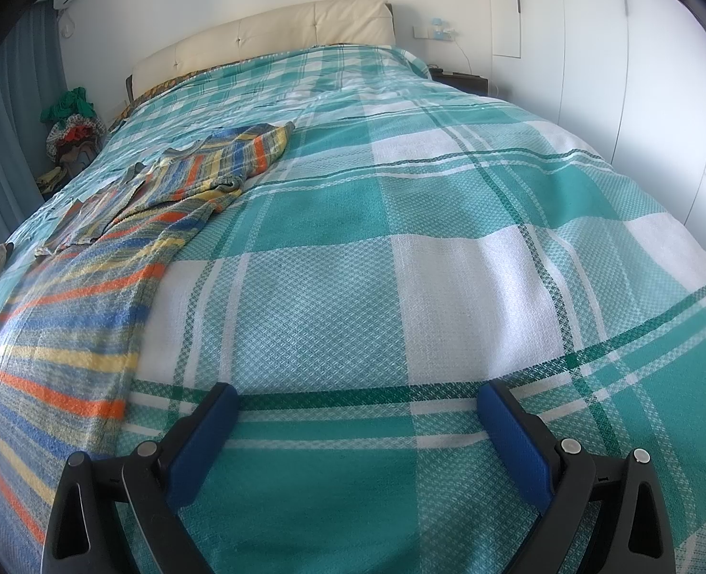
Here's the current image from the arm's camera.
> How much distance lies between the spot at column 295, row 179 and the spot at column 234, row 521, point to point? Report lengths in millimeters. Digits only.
214
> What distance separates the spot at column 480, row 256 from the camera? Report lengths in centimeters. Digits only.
12.4
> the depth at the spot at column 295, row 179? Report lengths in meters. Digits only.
0.212
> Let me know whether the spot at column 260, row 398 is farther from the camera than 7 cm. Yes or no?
Yes.
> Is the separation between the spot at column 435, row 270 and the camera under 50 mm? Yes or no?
No.
